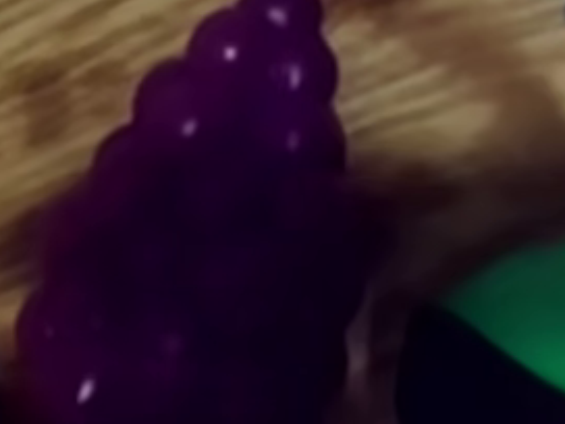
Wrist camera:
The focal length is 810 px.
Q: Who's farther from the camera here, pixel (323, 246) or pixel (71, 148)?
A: Pixel (71, 148)
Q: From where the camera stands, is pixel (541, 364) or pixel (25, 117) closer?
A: Pixel (541, 364)
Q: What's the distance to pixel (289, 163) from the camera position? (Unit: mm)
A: 155 millimetres
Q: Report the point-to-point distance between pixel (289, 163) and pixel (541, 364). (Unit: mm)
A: 61 millimetres
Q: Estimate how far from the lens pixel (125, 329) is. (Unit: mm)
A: 142 millimetres
